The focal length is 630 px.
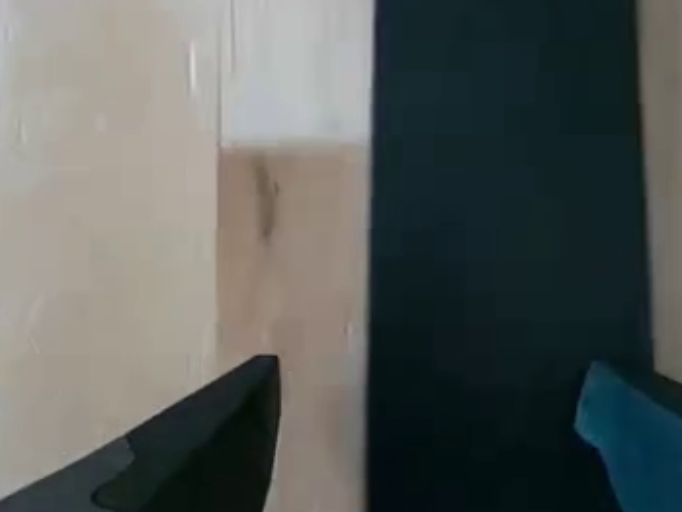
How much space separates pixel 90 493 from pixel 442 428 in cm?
6.0

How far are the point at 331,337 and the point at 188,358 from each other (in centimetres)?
2.4

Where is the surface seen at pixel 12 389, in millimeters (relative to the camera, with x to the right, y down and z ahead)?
(-55, 22, 108)

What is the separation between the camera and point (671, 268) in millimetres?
107

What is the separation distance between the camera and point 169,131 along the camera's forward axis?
0.114 metres

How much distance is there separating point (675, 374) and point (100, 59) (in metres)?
0.115

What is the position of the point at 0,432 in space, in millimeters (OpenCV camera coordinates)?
(-56, 29, 107)

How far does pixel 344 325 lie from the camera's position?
4.24 inches

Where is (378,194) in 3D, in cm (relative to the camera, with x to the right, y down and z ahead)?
(0.7, -1.1, 11.1)

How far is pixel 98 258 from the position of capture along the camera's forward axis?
111 millimetres

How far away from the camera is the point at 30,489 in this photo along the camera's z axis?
63mm

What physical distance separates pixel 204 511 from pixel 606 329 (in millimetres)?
72

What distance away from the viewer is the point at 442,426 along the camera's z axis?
10.5 centimetres

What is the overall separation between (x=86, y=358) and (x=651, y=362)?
0.096m

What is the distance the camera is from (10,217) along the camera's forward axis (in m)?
0.113

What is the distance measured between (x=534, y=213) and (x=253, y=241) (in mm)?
49

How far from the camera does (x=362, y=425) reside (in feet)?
0.345

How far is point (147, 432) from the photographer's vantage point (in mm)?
76
